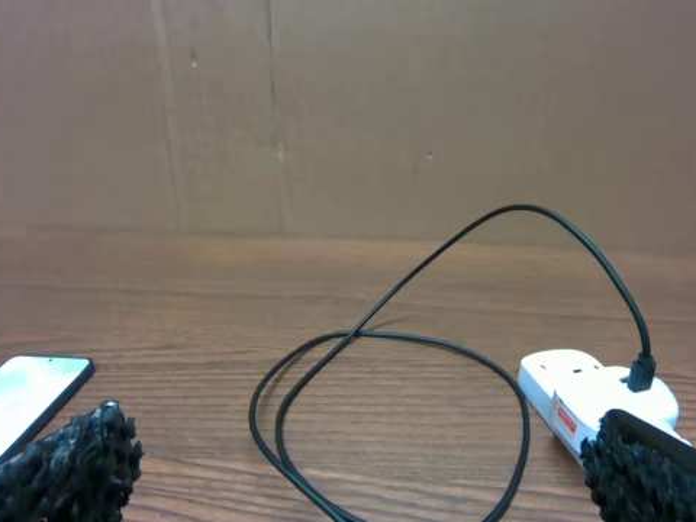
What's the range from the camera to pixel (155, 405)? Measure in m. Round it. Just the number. 0.37
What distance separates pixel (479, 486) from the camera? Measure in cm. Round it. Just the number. 29
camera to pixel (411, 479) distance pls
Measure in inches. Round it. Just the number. 12
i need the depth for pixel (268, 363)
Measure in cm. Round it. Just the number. 41
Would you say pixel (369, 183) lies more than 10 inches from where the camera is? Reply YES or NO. YES
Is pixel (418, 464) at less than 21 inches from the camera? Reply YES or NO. YES
